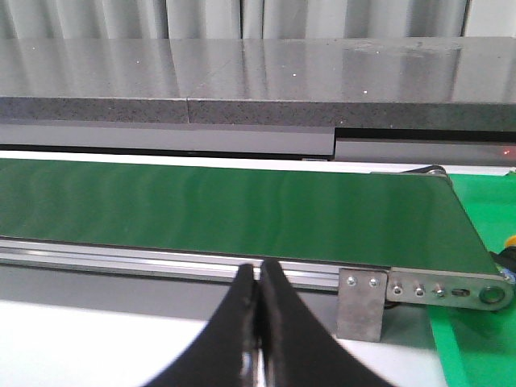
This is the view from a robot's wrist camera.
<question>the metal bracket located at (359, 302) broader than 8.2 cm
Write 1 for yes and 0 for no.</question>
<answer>0</answer>
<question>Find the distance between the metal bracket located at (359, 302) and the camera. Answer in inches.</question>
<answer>11.8 in</answer>
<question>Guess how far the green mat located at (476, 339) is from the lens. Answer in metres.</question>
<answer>0.312 m</answer>
